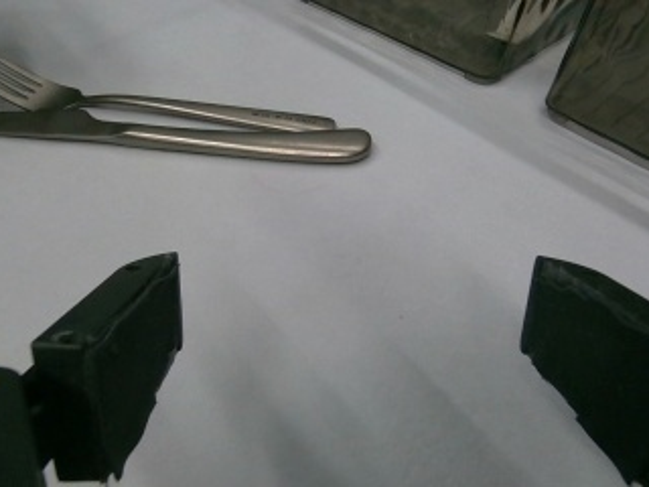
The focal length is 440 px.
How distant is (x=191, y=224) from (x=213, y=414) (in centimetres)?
7.3

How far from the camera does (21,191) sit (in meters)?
0.18

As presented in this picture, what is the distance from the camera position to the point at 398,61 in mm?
230

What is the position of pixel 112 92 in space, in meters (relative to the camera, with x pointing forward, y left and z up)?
(0.223, 0.110, 0.078)

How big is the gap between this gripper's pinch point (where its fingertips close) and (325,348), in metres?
0.03

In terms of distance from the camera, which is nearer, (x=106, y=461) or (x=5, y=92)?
(x=106, y=461)

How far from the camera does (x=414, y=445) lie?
11.3 cm

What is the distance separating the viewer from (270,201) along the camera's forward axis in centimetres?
17.0

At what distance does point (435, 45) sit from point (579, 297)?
7.05 inches

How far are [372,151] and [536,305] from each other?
111 millimetres

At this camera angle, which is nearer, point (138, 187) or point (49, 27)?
point (138, 187)

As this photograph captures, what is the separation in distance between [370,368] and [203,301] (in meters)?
0.06

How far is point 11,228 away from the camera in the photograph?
165 mm

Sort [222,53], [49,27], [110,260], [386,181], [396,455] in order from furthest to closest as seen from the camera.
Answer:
[49,27] > [222,53] > [386,181] > [110,260] > [396,455]

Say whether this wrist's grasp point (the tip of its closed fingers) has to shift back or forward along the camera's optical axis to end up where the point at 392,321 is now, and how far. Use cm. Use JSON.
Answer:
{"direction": "forward", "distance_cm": 2.3}

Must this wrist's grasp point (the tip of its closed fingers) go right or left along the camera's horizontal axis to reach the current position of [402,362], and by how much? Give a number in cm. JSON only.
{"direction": "right", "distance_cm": 1.8}

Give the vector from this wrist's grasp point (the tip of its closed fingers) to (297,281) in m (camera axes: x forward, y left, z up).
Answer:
(0.034, 0.014, -0.006)

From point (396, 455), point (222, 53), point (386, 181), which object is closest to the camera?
point (396, 455)

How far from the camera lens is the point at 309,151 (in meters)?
0.18

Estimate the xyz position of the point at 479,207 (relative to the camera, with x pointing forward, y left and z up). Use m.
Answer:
(0.164, -0.057, 0.013)

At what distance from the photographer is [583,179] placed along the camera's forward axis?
6.78 inches

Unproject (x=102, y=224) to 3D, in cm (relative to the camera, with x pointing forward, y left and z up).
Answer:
(16.5, 8.5, 0.7)

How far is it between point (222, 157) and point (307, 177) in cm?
3.9

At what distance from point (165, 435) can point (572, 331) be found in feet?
0.33

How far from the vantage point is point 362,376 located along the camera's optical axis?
12.5cm

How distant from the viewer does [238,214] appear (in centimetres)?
16.7

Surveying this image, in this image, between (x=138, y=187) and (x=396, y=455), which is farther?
(x=138, y=187)
